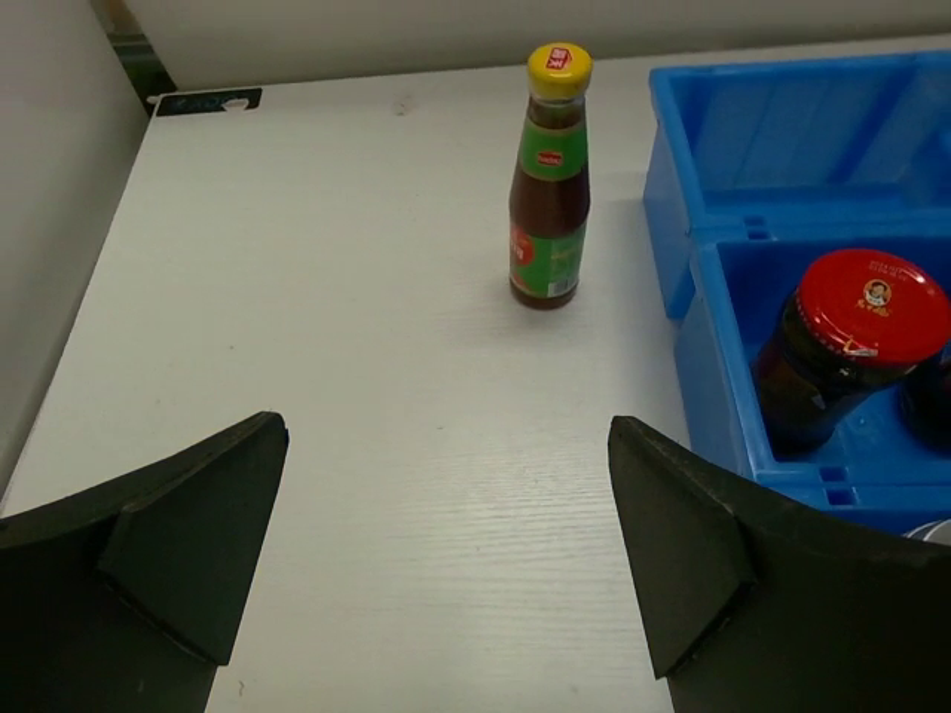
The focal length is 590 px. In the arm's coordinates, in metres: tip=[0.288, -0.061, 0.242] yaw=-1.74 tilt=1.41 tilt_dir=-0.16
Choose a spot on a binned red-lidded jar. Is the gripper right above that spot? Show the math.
Binned red-lidded jar: pixel (867, 315)
Spot straight below the gripper: (476, 585)
Error right in the image ≈ 0.186 m
Error up in the image ≈ 0.093 m
Image right, in the arm's axes = (cos(yaw), sin(yaw)) = (cos(-1.74), sin(-1.74)) = (-0.168, -0.986)
Image up, in the arm's axes = (-sin(yaw), cos(yaw)) = (0.986, -0.168)
Move = error right × image right + error up × image up = 0.186 × (-0.168, -0.986) + 0.093 × (0.986, -0.168) = (0.060, -0.199) m
New position = tip + move = (0.288, -0.061) + (0.060, -0.199) = (0.348, -0.260) m
Length of the move = √(0.060² + (-0.199)²) = 0.208 m
Lined up (within 0.02 m)? 0.208 ≥ 0.02, so no
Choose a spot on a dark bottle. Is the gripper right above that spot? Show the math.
Dark bottle: pixel (550, 199)
Spot straight below the gripper: (476, 585)
Error right in the image ≈ 0.050 m
Error up in the image ≈ 0.201 m
Image right, in the arm's axes = (cos(yaw), sin(yaw)) = (cos(-1.74), sin(-1.74)) = (-0.168, -0.986)
Image up, in the arm's axes = (-sin(yaw), cos(yaw)) = (0.986, -0.168)
Move = error right × image right + error up × image up = 0.050 × (-0.168, -0.986) + 0.201 × (0.986, -0.168) = (0.190, -0.083) m
New position = tip + move = (0.288, -0.061) + (0.190, -0.083) = (0.478, -0.144) m
Length of the move = √(0.190² + (-0.083)²) = 0.207 m
Lined up (within 0.02 m)? 0.207 ≥ 0.02, so no
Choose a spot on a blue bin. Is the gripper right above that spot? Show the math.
Blue bin: pixel (788, 162)
Spot straight below the gripper: (476, 585)
Error right in the image ≈ 0.254 m
Error up in the image ≈ 0.313 m
Image right, in the arm's axes = (cos(yaw), sin(yaw)) = (cos(-1.74), sin(-1.74)) = (-0.168, -0.986)
Image up, in the arm's axes = (-sin(yaw), cos(yaw)) = (0.986, -0.168)
Move = error right × image right + error up × image up = 0.254 × (-0.168, -0.986) + 0.313 × (0.986, -0.168) = (0.266, -0.303) m
New position = tip + move = (0.288, -0.061) + (0.266, -0.303) = (0.554, -0.364) m
Length of the move = √(0.266² + (-0.303)²) = 0.403 m
Lined up (within 0.02 m)? 0.403 ≥ 0.02, so no
